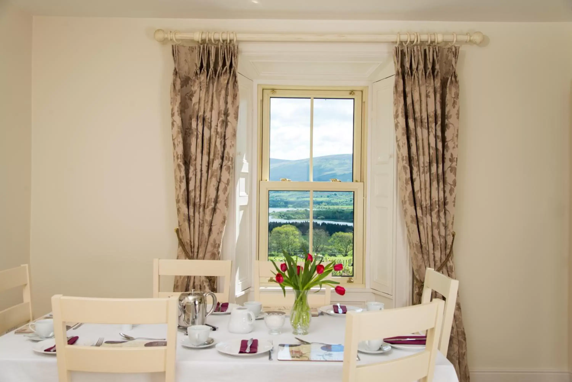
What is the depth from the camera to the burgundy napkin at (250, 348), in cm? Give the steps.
Edge pixels: (240, 345), (258, 345)
True span across the view ≈ 6.9 cm
Apparent span = 258 - 240 = 18 px
Focal length ≈ 430 px
Depth = focal length × true span / apparent span = 430 × 6.9 / 18 = 164.8 cm
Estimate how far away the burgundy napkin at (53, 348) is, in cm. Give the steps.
Edge pixels: (45, 351), (78, 336)
True span across the view ≈ 14.4 cm
Apparent span = √((78 - 45)² + (351 - 336)²) = 36 px
Depth = focal length × true span / apparent span = 430 × 14.4 / 36 = 172.0 cm
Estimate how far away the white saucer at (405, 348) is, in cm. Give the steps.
Edge pixels: (392, 347), (425, 348)
True span across the view ≈ 13.1 cm
Apparent span = √((425 - 392)² + (348 - 347)²) = 33 px
Depth = focal length × true span / apparent span = 430 × 13.1 / 33 = 170.7 cm
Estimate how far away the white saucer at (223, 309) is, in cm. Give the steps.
Edge pixels: (210, 314), (240, 305)
True span across the view ≈ 16.2 cm
Apparent span = √((240 - 210)² + (314 - 305)²) = 31 px
Depth = focal length × true span / apparent span = 430 × 16.2 / 31 = 224.7 cm
